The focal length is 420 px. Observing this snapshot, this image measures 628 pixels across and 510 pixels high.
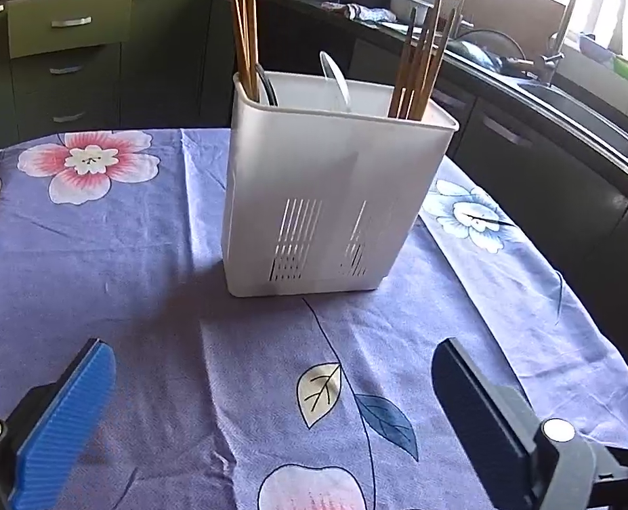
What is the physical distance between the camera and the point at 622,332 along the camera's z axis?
0.680 metres

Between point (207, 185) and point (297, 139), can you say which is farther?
point (207, 185)

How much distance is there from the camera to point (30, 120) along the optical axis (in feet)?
4.434

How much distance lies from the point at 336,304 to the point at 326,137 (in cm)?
14.8

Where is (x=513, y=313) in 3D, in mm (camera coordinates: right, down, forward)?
(197, 59, 375)

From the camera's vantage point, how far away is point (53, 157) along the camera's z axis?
0.397m

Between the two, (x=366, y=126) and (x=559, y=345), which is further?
(x=559, y=345)

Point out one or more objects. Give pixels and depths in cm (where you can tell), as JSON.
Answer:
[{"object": "holder", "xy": [330, 189], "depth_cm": 26.1}, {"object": "pale spoon", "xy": [335, 74]}]

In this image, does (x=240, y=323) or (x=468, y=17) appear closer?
(x=240, y=323)

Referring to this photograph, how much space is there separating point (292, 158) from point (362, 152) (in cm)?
4.3

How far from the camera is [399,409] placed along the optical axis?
27.3 centimetres

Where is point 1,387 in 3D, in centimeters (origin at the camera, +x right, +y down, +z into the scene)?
(-19.8, 9.0, 20.3)

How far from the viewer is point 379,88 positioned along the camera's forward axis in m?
0.286

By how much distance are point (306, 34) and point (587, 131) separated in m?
0.863

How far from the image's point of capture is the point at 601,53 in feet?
3.106

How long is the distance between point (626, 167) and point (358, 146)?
27.75 inches

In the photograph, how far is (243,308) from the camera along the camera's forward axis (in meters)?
0.309

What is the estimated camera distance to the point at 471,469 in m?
0.246
